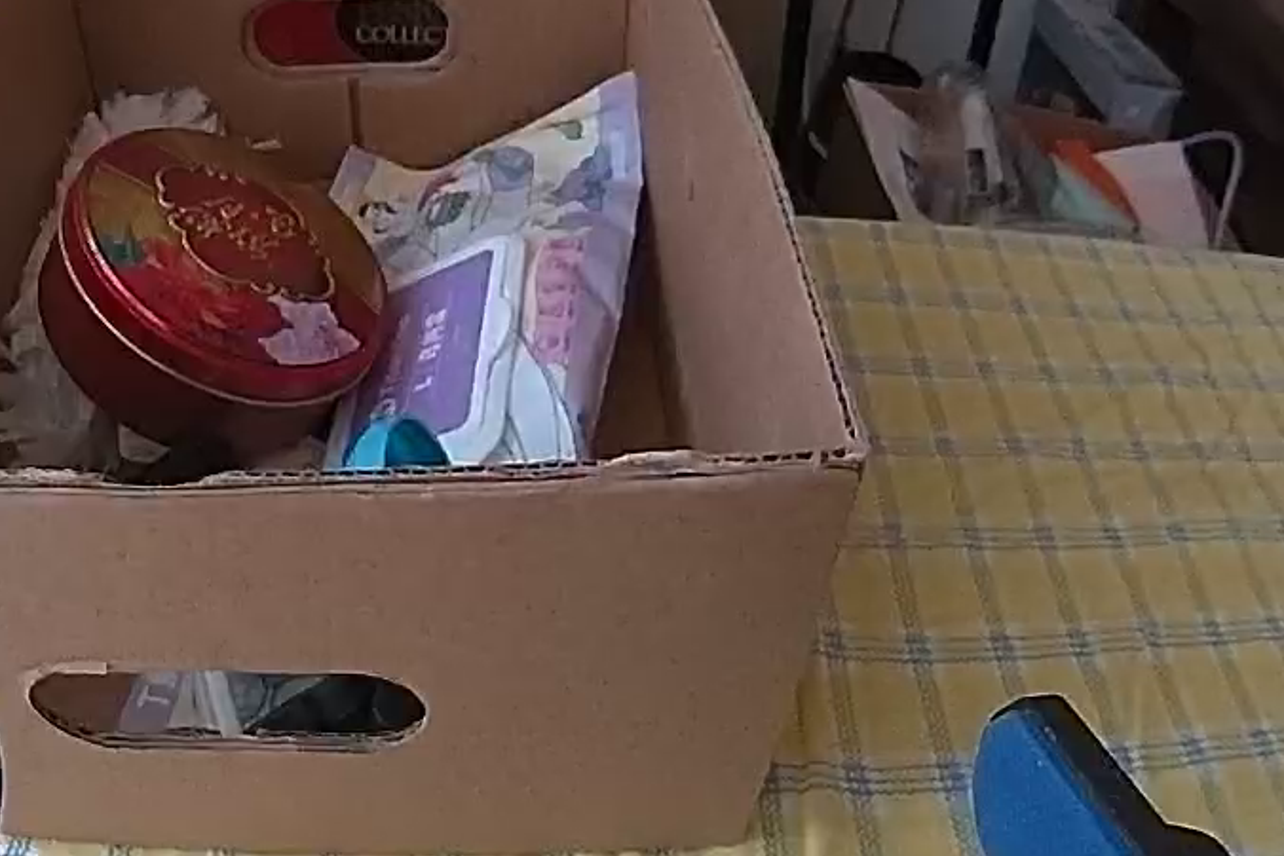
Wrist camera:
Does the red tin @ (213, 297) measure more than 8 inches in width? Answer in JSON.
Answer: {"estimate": false}
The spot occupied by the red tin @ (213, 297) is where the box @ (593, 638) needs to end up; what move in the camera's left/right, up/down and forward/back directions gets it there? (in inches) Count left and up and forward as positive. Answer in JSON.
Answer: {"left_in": 4.0, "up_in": 2.9, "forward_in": 4.8}
